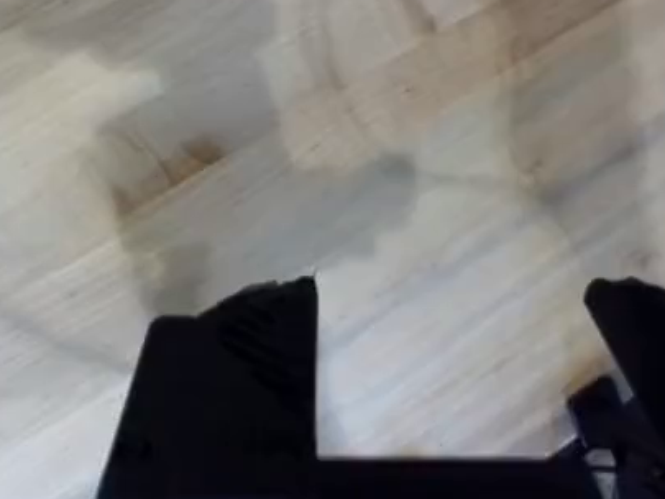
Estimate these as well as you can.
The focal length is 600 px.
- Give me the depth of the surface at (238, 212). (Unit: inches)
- around 15.2 in
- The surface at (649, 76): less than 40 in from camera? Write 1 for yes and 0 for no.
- 1
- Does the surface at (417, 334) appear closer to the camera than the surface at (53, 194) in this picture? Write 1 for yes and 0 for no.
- 0
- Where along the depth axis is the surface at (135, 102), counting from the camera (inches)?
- around 13.8 in
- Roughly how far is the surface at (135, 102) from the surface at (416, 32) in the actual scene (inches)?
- around 7.3 in
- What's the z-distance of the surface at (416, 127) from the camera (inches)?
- around 16.2 in
